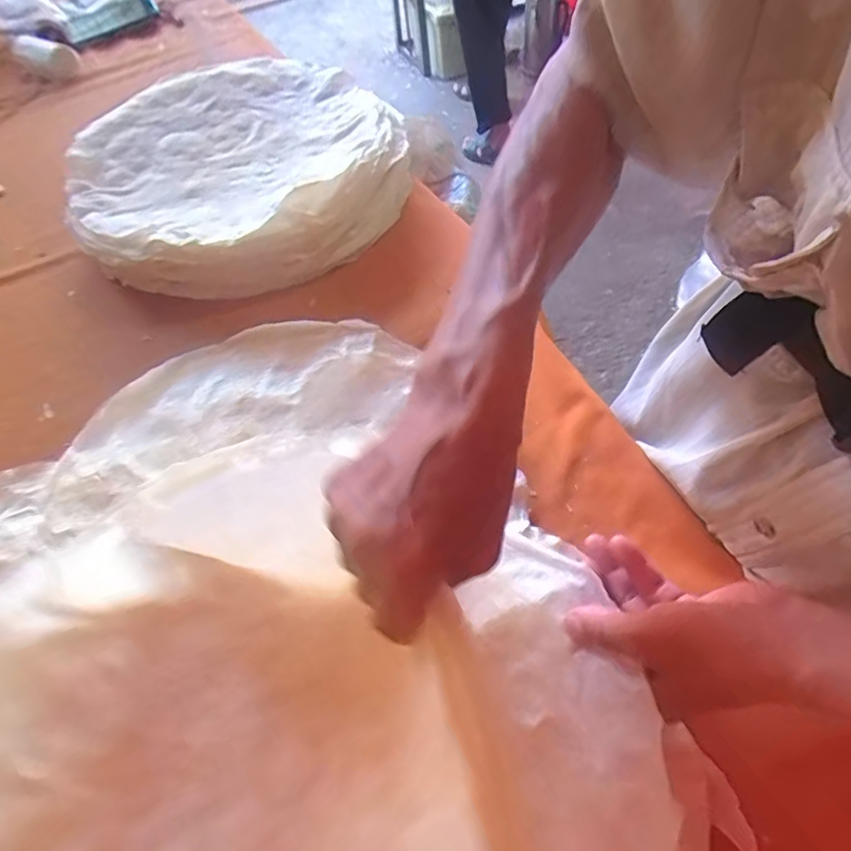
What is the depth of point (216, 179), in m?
0.616
